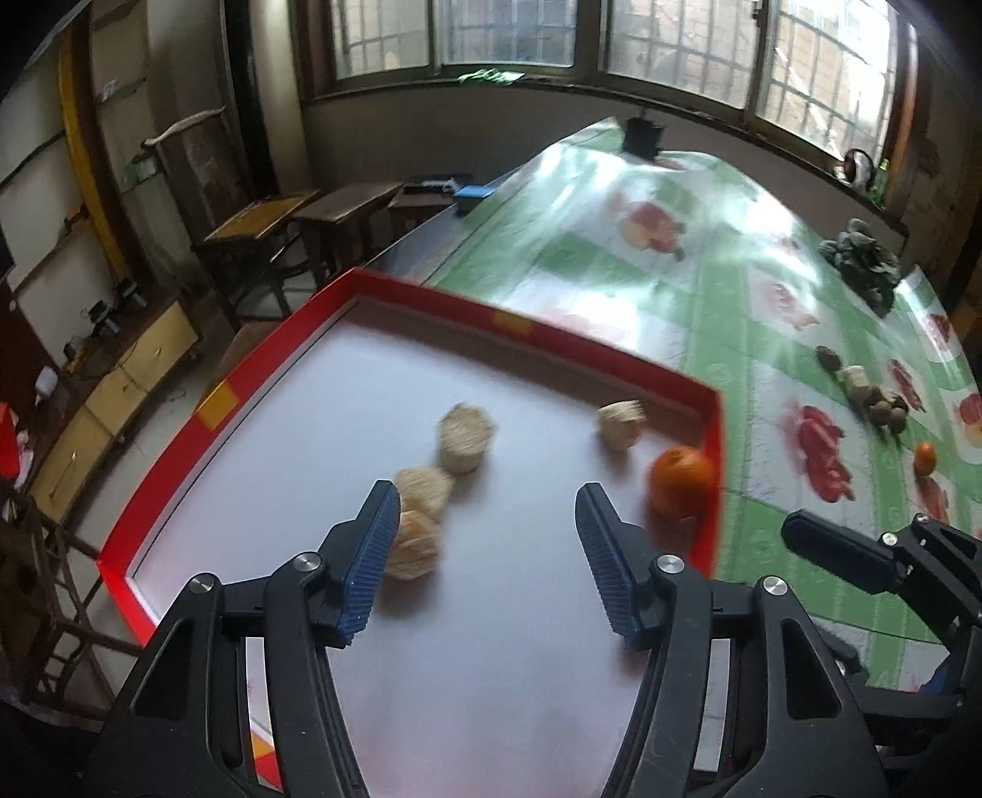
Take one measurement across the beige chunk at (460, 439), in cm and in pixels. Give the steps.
True size ≈ 2.3 cm
Opposite edges: (438, 431), (486, 448)
Size in the image = sqrt((486 - 438)^2 + (448 - 431)^2) = 51 px
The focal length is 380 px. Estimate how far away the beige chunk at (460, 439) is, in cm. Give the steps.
Depth = focal length * true size / size in the image = 380 * 2.3 / 51 = 17.1 cm
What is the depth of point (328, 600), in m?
0.068
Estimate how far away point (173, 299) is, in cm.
108.5
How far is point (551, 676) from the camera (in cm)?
12.2
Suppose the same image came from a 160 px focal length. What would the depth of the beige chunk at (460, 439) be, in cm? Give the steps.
Depth = focal length * true size / size in the image = 160 * 2.3 / 51 = 7.2 cm
